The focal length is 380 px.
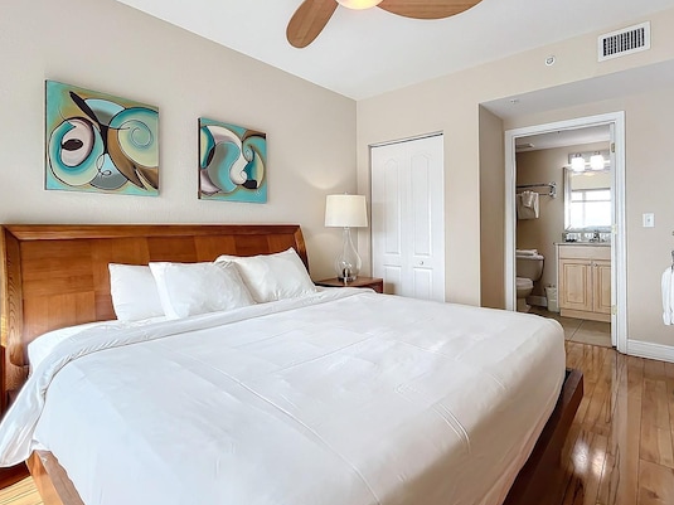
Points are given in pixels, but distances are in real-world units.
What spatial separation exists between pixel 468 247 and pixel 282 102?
2168 mm

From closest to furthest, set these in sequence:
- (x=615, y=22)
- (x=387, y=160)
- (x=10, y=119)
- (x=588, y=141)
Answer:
(x=10, y=119) → (x=615, y=22) → (x=387, y=160) → (x=588, y=141)

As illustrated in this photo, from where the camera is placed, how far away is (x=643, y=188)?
3263mm

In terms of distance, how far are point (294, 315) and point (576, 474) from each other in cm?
155

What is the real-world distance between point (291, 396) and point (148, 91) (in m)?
2.41

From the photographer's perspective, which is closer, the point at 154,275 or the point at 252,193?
the point at 154,275

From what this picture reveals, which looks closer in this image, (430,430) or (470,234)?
(430,430)

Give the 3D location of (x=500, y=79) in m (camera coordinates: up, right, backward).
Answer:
(1.49, 1.41, -3.26)

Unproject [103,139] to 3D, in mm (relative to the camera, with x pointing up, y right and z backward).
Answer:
(693, -1423, -2347)

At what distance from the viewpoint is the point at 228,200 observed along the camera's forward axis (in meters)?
3.05

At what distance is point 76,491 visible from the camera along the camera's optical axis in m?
1.18

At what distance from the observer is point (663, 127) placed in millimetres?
3155

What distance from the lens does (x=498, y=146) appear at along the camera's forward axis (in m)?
3.88

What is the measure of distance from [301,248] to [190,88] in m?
1.53

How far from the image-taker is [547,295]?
535 cm

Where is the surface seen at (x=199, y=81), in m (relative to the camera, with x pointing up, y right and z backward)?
(1.28, -1.03, -2.86)

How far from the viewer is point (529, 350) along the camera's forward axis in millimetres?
1527

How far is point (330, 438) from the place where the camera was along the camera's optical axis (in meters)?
0.86

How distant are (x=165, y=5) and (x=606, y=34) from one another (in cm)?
309

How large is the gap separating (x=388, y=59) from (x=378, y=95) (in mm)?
843

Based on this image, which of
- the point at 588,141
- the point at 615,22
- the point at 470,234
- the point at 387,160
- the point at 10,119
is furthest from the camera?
the point at 588,141

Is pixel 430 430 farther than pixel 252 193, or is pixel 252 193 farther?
pixel 252 193

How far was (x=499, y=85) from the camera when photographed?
3267mm
